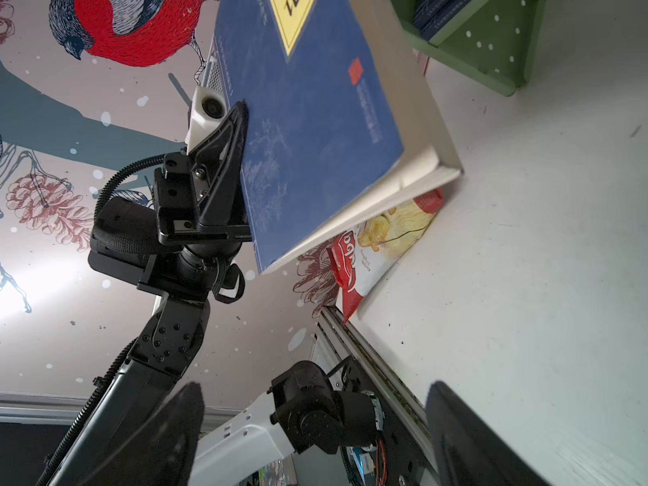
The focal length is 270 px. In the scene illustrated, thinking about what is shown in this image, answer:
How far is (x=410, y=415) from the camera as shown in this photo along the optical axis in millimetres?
350

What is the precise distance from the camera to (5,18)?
0.458 meters

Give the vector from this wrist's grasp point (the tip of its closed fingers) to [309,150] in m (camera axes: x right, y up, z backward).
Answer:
(-0.002, 0.087, -0.024)

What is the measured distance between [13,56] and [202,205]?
0.613m

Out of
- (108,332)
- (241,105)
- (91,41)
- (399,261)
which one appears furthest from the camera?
(108,332)

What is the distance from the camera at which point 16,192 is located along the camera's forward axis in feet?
1.627

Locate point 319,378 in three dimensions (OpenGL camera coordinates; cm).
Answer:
(-0.7, -17.1, -37.2)

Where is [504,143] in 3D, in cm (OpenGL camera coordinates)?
(19.6, 10.2, -30.4)

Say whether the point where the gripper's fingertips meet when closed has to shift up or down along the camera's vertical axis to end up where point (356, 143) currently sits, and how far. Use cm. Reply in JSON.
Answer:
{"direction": "up", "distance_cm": 8.2}

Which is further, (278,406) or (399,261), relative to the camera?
(399,261)

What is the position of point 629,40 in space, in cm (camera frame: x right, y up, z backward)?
(23.7, 14.7, -21.9)

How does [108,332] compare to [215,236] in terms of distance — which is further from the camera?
[108,332]

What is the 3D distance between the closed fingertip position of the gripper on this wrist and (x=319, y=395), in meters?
0.273

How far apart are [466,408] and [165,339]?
0.894 ft

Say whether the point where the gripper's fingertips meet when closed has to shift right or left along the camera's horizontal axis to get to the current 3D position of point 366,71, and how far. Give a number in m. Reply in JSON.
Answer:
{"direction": "right", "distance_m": 0.018}

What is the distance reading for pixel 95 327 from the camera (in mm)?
563

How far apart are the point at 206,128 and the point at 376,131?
0.215 metres

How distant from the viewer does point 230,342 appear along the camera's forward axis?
0.648 metres

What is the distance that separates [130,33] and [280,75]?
1.965ft

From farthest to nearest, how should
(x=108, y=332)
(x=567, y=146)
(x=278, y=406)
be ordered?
(x=108, y=332)
(x=278, y=406)
(x=567, y=146)

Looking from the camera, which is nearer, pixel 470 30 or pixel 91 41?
pixel 470 30

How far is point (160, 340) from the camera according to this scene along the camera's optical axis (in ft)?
0.864

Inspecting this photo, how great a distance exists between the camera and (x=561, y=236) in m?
0.235

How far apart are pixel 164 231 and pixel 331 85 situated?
0.530 ft

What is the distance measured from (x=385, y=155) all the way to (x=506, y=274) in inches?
9.80

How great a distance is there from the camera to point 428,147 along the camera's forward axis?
0.090 metres

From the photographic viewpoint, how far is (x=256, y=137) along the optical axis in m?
0.164
